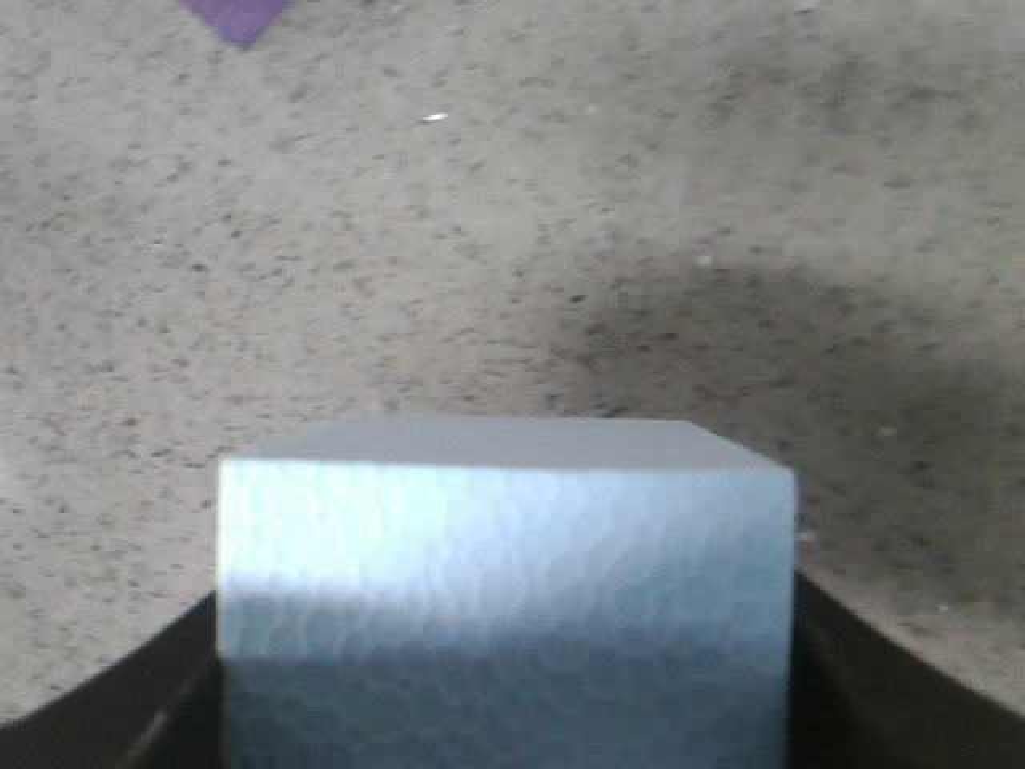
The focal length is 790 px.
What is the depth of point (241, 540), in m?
0.080
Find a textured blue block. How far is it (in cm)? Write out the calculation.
Location: (454, 591)
Edges: (220, 592), (790, 592)
Apparent size = 790 − 220 = 570 px
Real size ≈ 5.7 cm
Distance = focal length × real size / apparent size = 790 × 5.7 / 570 = 7.9 cm
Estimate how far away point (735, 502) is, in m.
0.079
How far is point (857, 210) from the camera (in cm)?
20.3
